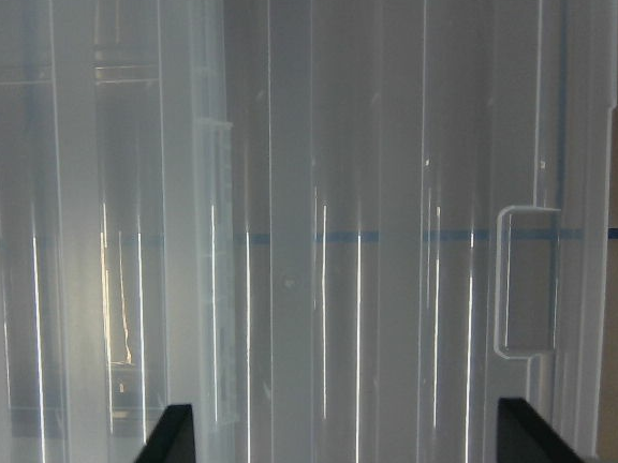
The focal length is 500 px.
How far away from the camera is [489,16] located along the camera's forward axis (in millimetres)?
447

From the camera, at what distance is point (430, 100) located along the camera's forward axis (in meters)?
0.454

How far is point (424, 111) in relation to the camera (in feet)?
1.492

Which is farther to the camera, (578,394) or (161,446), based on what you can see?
(578,394)

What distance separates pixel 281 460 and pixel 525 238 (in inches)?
12.37

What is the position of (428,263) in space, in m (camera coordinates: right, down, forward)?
(0.112, 0.030, 0.467)

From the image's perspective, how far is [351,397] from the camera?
1.569ft

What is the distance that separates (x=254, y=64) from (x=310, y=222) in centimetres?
15.2

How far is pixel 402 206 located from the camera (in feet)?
1.517

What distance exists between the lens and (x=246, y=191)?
46.2 cm

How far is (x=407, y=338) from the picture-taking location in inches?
18.63

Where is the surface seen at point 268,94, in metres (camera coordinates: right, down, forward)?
(-0.037, -0.124, 0.454)

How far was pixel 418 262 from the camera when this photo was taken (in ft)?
1.531

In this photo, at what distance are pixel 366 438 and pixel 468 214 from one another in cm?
23.5

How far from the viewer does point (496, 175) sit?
45.9 centimetres

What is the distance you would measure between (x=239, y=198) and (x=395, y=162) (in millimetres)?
147

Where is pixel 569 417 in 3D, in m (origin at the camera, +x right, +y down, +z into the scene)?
(0.250, 0.179, 0.479)

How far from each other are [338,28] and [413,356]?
1.021 feet

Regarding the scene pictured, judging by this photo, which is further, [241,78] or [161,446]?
[241,78]

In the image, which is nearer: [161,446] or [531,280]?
[161,446]

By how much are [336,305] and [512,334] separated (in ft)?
0.553
